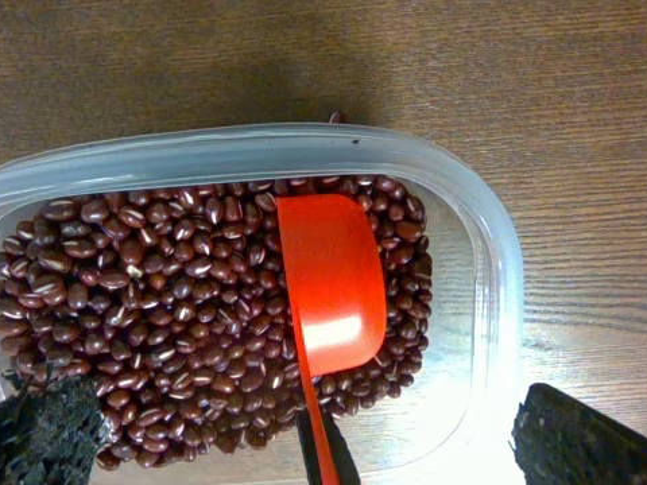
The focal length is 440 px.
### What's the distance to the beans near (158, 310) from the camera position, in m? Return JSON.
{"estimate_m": 0.135}

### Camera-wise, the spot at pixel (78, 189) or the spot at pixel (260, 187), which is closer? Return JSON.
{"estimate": "spot at pixel (78, 189)"}

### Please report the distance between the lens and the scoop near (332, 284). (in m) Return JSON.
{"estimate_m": 0.127}

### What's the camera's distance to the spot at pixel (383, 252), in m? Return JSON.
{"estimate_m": 0.148}

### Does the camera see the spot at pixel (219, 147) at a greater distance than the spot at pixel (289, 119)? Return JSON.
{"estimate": false}

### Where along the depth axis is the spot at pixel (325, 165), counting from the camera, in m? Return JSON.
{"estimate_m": 0.106}

